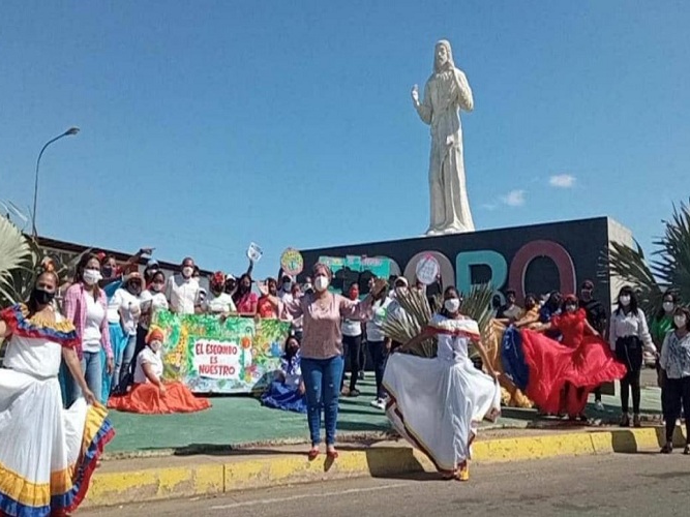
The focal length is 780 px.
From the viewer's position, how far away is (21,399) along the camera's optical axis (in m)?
5.49

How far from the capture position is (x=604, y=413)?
1225 cm

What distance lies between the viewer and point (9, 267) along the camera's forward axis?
6.93 m

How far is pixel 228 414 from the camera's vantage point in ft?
34.1

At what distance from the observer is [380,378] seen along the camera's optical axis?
11.6 meters

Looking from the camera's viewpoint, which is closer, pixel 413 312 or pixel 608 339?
pixel 413 312

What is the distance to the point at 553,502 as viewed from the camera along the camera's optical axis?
6.65 meters

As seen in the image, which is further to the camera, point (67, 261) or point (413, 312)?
point (413, 312)

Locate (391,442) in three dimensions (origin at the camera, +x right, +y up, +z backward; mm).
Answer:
(529, -2086, -8867)

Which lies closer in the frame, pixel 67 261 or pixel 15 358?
pixel 15 358

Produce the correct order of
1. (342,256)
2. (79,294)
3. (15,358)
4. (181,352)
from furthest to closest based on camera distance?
(342,256) → (181,352) → (79,294) → (15,358)

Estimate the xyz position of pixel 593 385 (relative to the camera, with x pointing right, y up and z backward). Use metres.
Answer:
(3.45, -1.76, -10.85)

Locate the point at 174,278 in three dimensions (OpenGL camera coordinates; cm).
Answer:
(-260, -31, -1188)

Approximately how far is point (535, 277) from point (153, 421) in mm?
13144

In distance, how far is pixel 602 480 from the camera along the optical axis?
25.6ft

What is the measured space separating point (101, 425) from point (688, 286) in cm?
943

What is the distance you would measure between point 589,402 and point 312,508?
813 centimetres

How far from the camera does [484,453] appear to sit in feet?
29.1

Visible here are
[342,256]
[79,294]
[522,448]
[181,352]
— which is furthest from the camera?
[342,256]

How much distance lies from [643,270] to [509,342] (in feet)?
8.67

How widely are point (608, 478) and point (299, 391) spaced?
4752mm

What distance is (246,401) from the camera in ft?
37.7

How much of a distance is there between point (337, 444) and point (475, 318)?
9.87 ft
